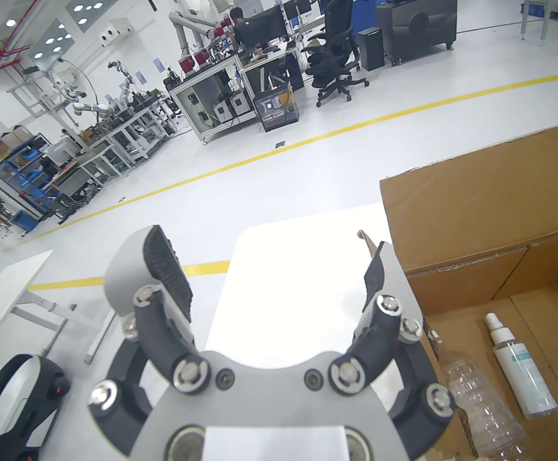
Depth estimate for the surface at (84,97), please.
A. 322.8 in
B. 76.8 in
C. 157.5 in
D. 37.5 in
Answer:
C. 157.5 in
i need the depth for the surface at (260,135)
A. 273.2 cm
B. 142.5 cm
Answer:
A. 273.2 cm
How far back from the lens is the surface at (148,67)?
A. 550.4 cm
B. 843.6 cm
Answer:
A. 550.4 cm
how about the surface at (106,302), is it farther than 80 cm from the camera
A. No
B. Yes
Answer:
B. Yes
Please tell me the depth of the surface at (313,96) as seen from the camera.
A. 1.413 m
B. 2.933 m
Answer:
B. 2.933 m
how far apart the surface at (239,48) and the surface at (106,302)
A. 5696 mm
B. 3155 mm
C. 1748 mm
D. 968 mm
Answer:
B. 3155 mm
